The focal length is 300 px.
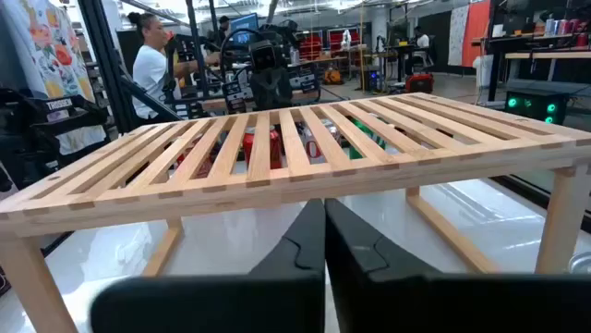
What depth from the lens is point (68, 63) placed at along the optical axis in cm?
280.9

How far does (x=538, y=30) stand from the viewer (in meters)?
3.48

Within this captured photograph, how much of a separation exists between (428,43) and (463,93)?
3.433 ft

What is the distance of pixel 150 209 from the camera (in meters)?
0.17

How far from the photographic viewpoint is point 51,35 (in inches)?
103.48

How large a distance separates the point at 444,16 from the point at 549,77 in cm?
222.7

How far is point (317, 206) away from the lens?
9.9cm

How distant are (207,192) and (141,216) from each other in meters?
0.04

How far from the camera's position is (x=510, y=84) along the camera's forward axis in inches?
139.24

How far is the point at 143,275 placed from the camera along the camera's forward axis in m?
0.37

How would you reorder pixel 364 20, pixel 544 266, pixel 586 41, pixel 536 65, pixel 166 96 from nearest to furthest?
pixel 544 266, pixel 166 96, pixel 586 41, pixel 536 65, pixel 364 20

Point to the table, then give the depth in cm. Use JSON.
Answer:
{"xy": [262, 188], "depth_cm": 17.3}

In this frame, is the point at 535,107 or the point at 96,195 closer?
the point at 96,195

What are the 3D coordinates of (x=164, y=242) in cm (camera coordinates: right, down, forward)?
(-18.3, 11.1, 42.5)

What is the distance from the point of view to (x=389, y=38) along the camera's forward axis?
15.871 feet

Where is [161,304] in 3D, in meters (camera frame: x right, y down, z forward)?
(-0.016, 0.017, 0.036)

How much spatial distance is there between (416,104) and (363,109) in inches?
2.36

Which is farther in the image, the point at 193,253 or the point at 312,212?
the point at 193,253
